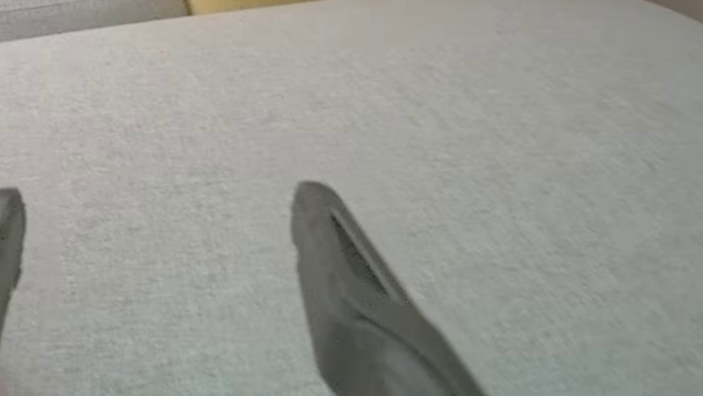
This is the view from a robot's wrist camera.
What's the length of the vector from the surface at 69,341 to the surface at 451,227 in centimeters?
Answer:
14.5cm
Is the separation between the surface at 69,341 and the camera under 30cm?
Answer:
yes
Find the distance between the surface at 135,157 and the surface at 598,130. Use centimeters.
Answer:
20.3cm
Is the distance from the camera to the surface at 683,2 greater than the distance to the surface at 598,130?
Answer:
yes
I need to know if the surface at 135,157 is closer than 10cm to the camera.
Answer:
no
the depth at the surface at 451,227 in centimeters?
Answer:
26.8cm
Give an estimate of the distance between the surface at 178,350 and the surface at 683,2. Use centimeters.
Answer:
49.2cm
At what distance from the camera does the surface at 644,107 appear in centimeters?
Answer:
35.2cm
